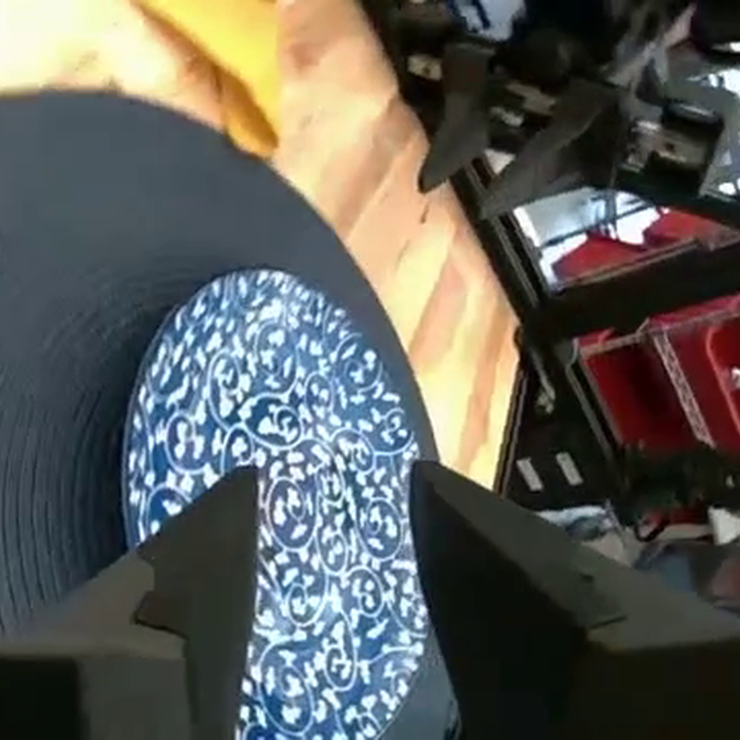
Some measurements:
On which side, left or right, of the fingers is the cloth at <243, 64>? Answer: left
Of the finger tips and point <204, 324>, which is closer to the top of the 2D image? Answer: point <204, 324>
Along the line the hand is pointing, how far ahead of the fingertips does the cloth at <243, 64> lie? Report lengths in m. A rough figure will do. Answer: 0.29 m
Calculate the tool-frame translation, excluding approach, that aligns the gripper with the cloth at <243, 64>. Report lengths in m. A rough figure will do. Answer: left 0.03 m and up 0.09 m
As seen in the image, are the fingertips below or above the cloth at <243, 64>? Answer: below
